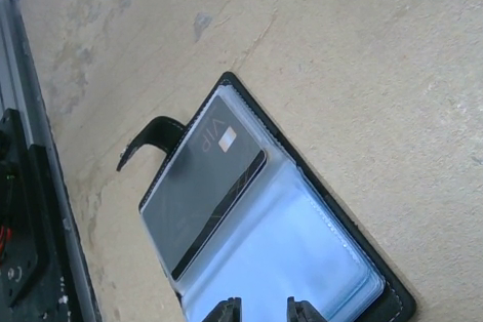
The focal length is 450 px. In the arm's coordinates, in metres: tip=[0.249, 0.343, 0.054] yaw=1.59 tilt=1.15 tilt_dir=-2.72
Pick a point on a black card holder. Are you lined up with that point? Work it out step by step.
Black card holder: pixel (391, 311)
Going straight down, the gripper lands at: (325, 289)
Gap right in the image ≈ 0.025 m
Gap up in the image ≈ -0.008 m
Image right, in the arm's axes = (cos(yaw), sin(yaw)) = (cos(1.59), sin(1.59)) = (-0.019, 1.000)
Image up, in the arm's axes = (-sin(yaw), cos(yaw)) = (-1.000, -0.019)
Move = gap right × image right + gap up × image up = 0.025 × (-0.019, 1.000) + (-0.008) × (-1.000, -0.019) = (0.008, 0.025) m
New position = tip + move = (0.249, 0.343) + (0.008, 0.025) = (0.257, 0.368) m
Distance to move = √(0.008² + 0.025²) = 0.026 m
Lined up (within 0.02 m)? 0.026 ≥ 0.02, so no
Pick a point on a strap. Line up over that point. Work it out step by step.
Strap: pixel (161, 134)
Going straight down, the gripper lands at: (325, 289)
Gap right in the image ≈ -0.110 m
Gap up in the image ≈ 0.089 m
Image right, in the arm's axes = (cos(yaw), sin(yaw)) = (cos(1.59), sin(1.59)) = (-0.019, 1.000)
Image up, in the arm's axes = (-sin(yaw), cos(yaw)) = (-1.000, -0.019)
Move = gap right × image right + gap up × image up = -0.110 × (-0.019, 1.000) + 0.089 × (-1.000, -0.019) = (-0.087, -0.112) m
New position = tip + move = (0.249, 0.343) + (-0.087, -0.112) = (0.162, 0.231) m
Distance to move = √((-0.087)² + (-0.112)²) = 0.142 m
Lined up before the move (within 0.02 m)? 0.142 ≥ 0.02, so no
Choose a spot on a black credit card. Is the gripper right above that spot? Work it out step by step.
Black credit card: pixel (218, 160)
Going straight down, the gripper lands at: (325, 289)
Gap right in the image ≈ -0.061 m
Gap up in the image ≈ 0.064 m
Image right, in the arm's axes = (cos(yaw), sin(yaw)) = (cos(1.59), sin(1.59)) = (-0.019, 1.000)
Image up, in the arm's axes = (-sin(yaw), cos(yaw)) = (-1.000, -0.019)
Move = gap right × image right + gap up × image up = -0.061 × (-0.019, 1.000) + 0.064 × (-1.000, -0.019) = (-0.063, -0.062) m
New position = tip + move = (0.249, 0.343) + (-0.063, -0.062) = (0.186, 0.281) m
Distance to move = √((-0.063)² + (-0.062)²) = 0.088 m
Lined up (within 0.02 m)? 0.088 ≥ 0.02, so no
